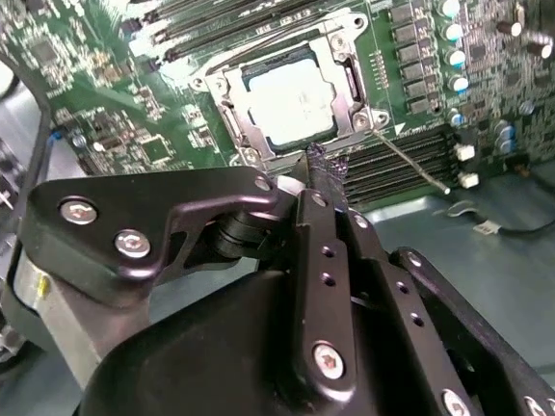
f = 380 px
Give me the range from the camera to the point at <79, 126>. Give it in cm. Roughly is fine. Use a full sentence.
=> From the look of it, the point at <79, 126> is 24 cm from the camera.
In three-dimensional space, how far apart are the point at <536, 200> and the point at <335, 101> in cm? Roughly is fine. Use a full sentence.
=> A straight line from the point at <536, 200> to the point at <335, 101> would be 13 cm long.
I want to know how far the point at <418, 183> is from the camera. Give it in cm. Roughly is fine. Use a full sentence.
=> The point at <418, 183> has a depth from the camera of 25 cm.
Determine whether the point at <440, 20> is positioned at a distance of less than 9 cm from the camera.
=> No
Camera distance of the point at <335, 101> in cm? Roughly is fine. Use a full sentence.
=> The camera depth at the point at <335, 101> is 21 cm.
